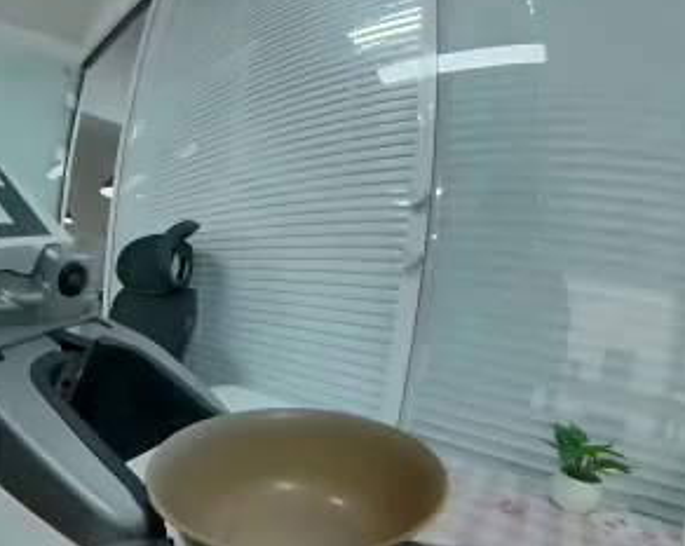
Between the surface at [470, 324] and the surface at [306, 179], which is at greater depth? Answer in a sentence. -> Of the surface at [470, 324] and the surface at [306, 179], the more remote from the camera is the surface at [306, 179].
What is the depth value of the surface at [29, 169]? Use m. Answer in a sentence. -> From the viewpoint of this photo, the surface at [29, 169] is 1.471 m away.
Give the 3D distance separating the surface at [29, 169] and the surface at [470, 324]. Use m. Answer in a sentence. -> A string stretched from the surface at [29, 169] to the surface at [470, 324] would measure 2.138 m.
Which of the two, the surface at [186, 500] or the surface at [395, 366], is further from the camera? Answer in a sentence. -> Seen from the camera, of the surface at [186, 500] and the surface at [395, 366] the further one is the surface at [395, 366].
